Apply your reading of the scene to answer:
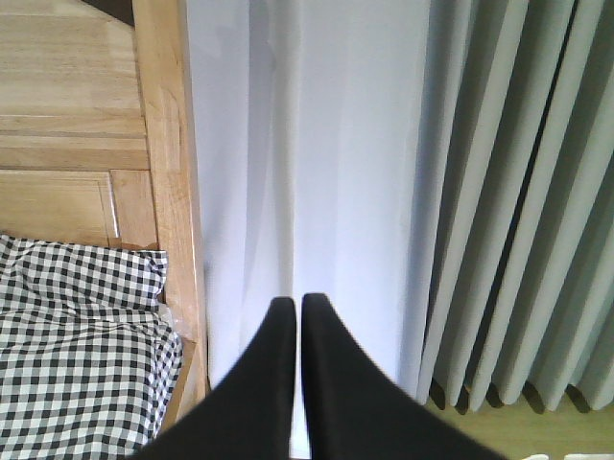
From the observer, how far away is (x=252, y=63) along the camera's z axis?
0.836 m

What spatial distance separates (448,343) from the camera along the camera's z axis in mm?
1213

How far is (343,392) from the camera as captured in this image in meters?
0.075

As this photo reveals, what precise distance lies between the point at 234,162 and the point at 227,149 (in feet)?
0.092

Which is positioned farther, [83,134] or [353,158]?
[353,158]

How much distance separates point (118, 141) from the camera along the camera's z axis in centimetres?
74.2

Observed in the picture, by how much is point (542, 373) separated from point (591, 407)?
6.27 inches

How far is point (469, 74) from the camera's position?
92.3 cm

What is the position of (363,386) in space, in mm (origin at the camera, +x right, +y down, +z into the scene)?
(11, 29, 77)

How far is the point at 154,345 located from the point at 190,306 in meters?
0.133

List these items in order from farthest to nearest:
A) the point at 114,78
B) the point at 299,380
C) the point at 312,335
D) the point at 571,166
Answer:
the point at 571,166 > the point at 114,78 > the point at 299,380 > the point at 312,335

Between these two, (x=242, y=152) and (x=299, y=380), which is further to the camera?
(x=242, y=152)

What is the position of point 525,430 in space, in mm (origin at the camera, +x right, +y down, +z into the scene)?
(584, 567, 1230)

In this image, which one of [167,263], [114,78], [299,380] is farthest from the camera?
[167,263]

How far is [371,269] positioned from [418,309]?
0.784 ft

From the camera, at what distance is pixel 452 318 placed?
117.8cm

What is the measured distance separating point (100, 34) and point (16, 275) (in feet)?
1.283

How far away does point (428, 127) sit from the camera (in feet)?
3.051

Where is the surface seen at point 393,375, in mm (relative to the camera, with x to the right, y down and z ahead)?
(206, 352, 1017)

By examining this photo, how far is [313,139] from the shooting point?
821 mm

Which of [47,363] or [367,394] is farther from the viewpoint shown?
[47,363]

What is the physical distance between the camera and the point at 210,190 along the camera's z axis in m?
0.889

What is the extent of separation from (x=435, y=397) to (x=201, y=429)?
1.392 metres
